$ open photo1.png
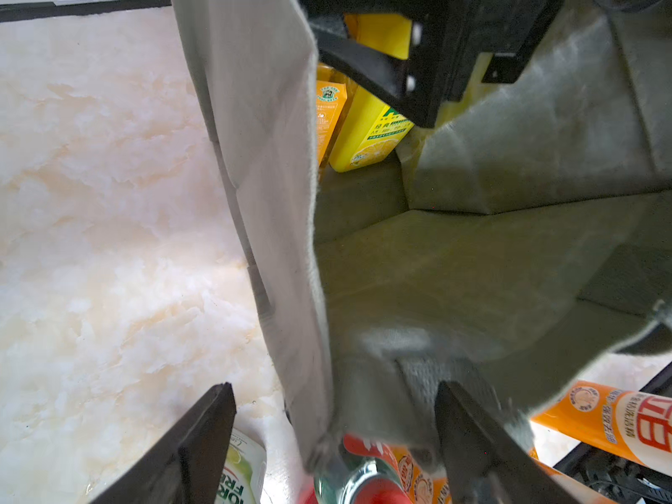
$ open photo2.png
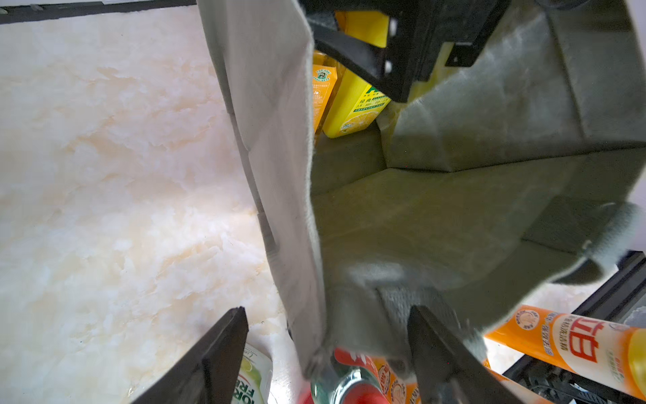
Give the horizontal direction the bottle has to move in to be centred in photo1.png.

left

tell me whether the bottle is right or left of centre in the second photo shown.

right

